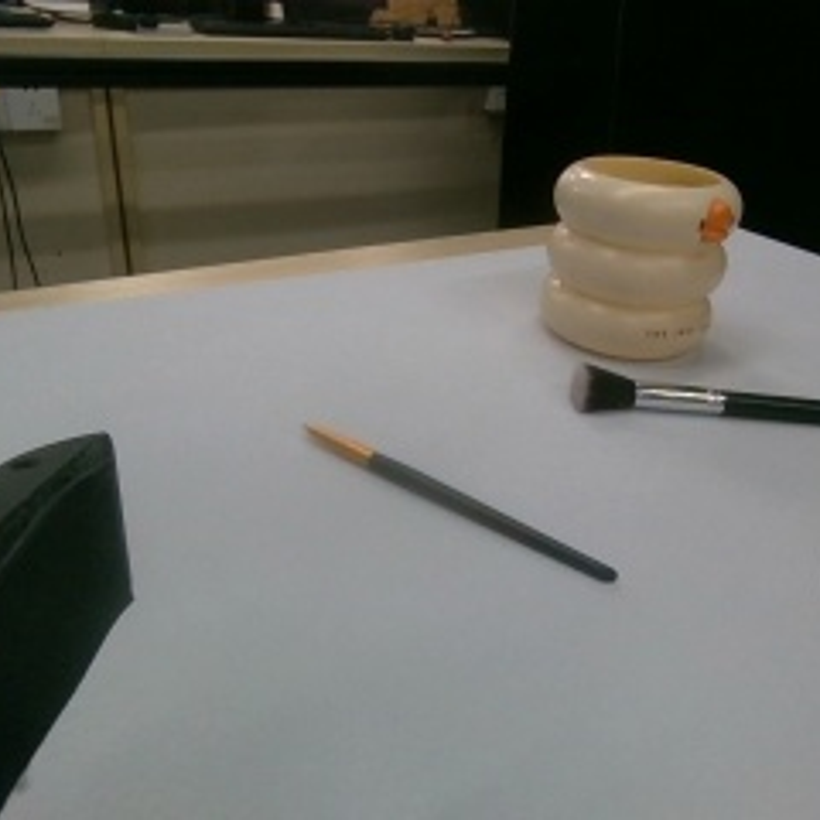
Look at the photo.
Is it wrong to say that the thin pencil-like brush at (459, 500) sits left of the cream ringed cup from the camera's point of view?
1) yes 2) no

2)

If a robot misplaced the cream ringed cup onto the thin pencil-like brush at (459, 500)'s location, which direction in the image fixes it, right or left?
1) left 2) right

2)

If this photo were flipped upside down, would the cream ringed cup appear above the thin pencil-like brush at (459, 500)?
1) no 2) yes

1)

